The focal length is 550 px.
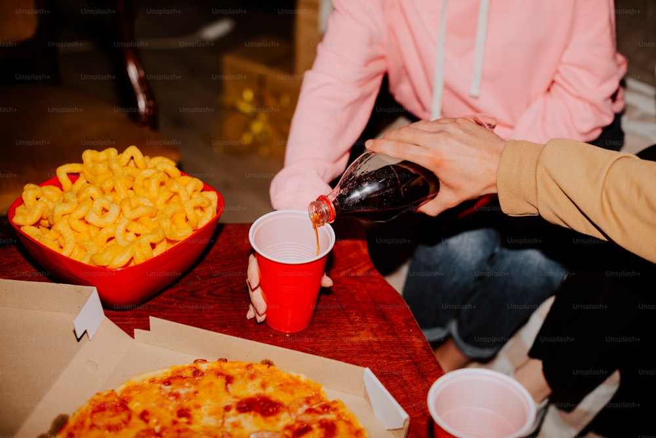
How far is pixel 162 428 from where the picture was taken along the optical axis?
792mm

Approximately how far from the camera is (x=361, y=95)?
132 cm

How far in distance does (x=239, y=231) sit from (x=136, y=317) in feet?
1.00

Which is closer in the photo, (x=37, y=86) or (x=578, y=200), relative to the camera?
(x=578, y=200)

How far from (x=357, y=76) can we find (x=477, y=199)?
40 centimetres

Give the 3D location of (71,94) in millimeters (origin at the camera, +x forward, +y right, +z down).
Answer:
(1740, -811, -393)

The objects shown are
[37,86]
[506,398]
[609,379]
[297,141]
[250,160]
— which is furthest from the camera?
[250,160]

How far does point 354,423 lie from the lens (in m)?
0.79

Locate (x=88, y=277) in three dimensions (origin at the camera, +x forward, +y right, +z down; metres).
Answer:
(0.88, -0.38, 0.09)

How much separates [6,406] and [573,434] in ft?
4.41

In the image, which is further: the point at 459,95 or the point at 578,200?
the point at 459,95

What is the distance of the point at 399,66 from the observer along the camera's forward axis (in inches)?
55.1

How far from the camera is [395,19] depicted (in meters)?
1.32

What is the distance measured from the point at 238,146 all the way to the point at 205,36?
1476 millimetres

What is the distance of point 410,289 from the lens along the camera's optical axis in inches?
59.3

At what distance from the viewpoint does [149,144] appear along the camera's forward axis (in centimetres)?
158

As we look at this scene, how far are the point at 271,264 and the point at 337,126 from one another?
505mm

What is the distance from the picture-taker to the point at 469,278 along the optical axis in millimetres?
1454

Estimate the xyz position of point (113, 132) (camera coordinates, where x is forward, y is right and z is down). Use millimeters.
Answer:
(1605, -626, -253)

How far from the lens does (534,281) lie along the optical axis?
4.53 feet

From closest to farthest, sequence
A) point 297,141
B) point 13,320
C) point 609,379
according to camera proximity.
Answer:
point 13,320 → point 297,141 → point 609,379

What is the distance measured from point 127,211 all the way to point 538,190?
685 millimetres

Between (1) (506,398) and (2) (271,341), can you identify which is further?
(2) (271,341)
